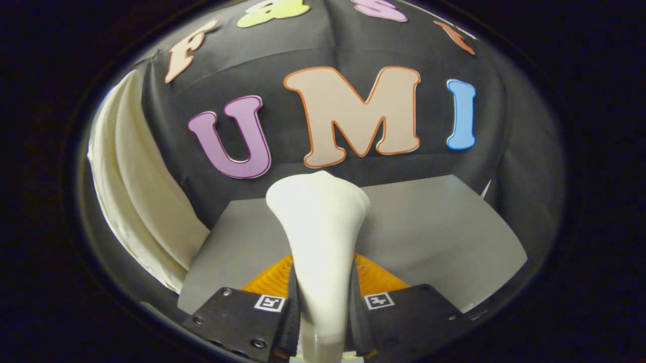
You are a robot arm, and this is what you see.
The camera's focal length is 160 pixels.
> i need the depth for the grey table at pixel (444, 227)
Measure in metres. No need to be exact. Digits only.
0.25
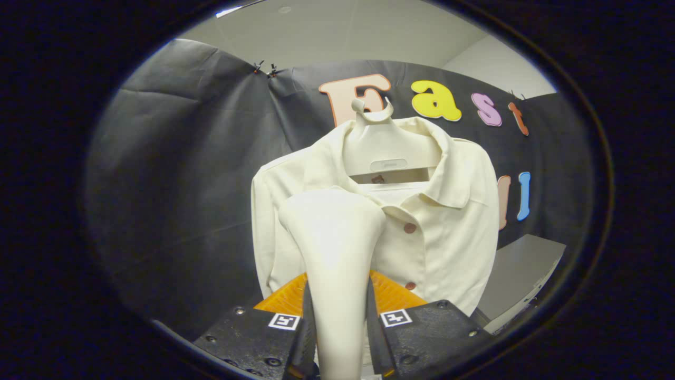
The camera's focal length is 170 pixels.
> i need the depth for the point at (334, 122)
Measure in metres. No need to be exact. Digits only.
0.54
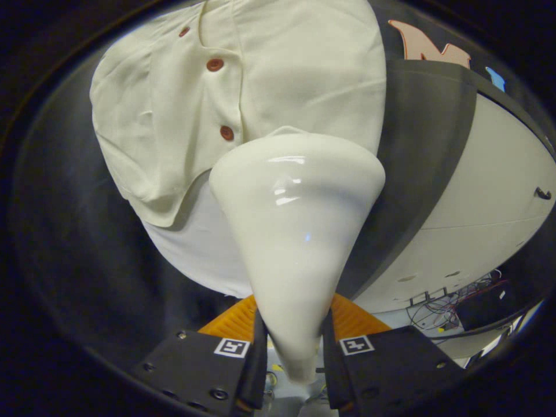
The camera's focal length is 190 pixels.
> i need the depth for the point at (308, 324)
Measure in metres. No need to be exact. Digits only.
0.08
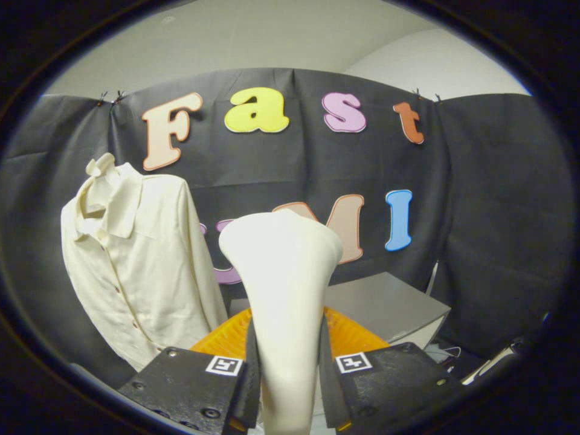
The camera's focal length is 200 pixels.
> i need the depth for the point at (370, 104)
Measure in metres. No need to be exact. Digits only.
0.56
